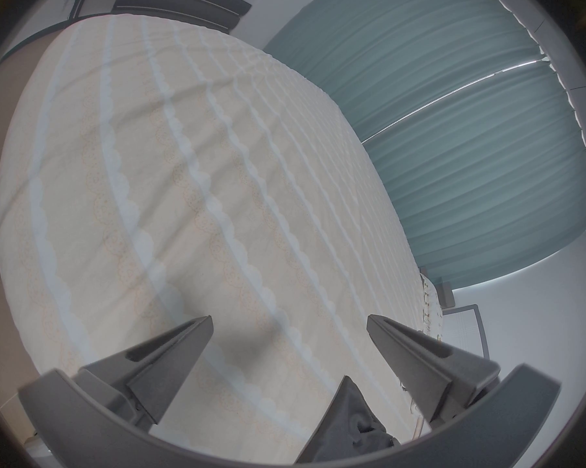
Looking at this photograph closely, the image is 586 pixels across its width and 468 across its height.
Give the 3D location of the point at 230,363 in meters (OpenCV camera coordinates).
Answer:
(-0.054, 0.112, 0.118)

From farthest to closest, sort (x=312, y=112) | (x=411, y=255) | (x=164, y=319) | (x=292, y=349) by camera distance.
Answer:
(x=411, y=255), (x=312, y=112), (x=292, y=349), (x=164, y=319)

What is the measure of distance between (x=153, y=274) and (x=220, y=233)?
0.070 m

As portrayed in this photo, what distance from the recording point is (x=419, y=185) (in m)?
1.213

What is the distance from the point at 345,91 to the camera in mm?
1214

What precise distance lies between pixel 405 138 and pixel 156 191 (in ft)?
5.397

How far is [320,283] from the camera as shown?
23.6 centimetres

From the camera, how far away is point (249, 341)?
0.453 feet

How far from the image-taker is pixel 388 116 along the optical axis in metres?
1.126

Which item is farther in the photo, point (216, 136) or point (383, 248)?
point (383, 248)

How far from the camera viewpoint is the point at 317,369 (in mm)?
179

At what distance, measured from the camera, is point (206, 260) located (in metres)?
0.136

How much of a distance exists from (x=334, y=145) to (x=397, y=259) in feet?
1.761

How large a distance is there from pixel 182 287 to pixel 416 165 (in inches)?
65.48

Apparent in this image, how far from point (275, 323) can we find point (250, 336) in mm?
32

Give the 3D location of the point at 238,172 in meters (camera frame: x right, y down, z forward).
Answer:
(-0.066, -0.075, 0.192)

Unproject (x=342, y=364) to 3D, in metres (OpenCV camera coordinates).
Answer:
(0.079, 0.202, 0.215)

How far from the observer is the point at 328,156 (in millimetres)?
429

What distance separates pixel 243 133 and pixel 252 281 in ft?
0.675

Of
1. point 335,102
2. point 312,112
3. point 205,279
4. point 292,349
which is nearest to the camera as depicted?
point 205,279

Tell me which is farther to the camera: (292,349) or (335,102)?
(335,102)

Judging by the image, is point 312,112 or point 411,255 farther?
point 411,255

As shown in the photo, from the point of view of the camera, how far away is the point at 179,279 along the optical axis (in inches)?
4.53
